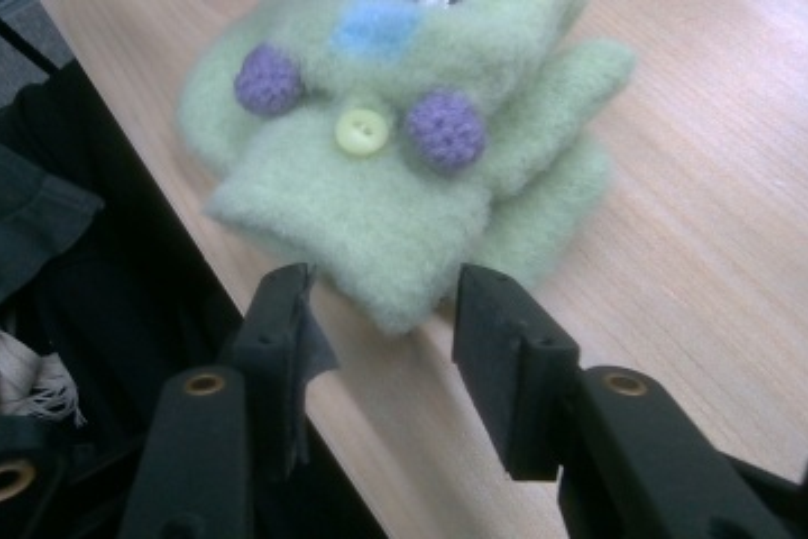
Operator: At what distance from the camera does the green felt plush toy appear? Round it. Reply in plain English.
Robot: Relative to the camera, the green felt plush toy sits at a depth of 10 cm.
